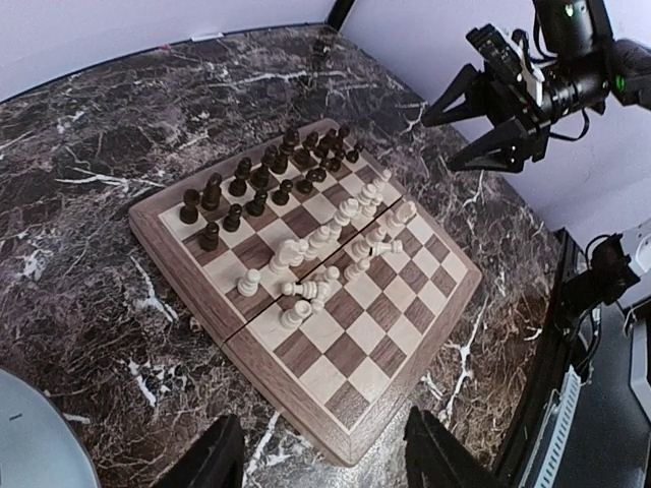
Comparing the spot at pixel x=91, y=468 and the spot at pixel x=595, y=405, the more distant object is the spot at pixel x=595, y=405.
The photo places the spot at pixel x=164, y=431 at a depth of twenty-two centimetres.
The 3D distance between the spot at pixel x=164, y=431 and the spot at pixel x=595, y=405 comes to sixty-three centimetres.
Straight-line distance, the spot at pixel x=587, y=251 to the spot at pixel x=242, y=332: seventy-eight centimetres.
The distance from the camera to the spot at pixel x=242, y=332 comes out to twenty-six centimetres.
The depth at the spot at pixel x=183, y=378 is twenty-five centimetres.
Measured from the camera, the spot at pixel x=587, y=251 is sixty-three centimetres away.
